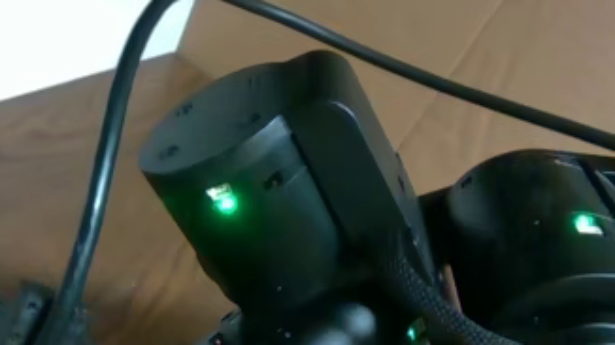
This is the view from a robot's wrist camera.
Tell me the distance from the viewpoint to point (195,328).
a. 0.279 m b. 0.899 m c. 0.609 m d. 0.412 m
c
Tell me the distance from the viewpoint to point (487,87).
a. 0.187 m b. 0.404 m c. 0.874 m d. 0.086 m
c
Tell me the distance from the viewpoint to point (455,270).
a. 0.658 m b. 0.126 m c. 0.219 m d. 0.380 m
c
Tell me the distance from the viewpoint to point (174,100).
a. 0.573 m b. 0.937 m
b
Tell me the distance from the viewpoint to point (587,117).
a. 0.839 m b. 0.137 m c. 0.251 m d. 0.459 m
a
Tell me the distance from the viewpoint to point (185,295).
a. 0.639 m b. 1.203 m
a
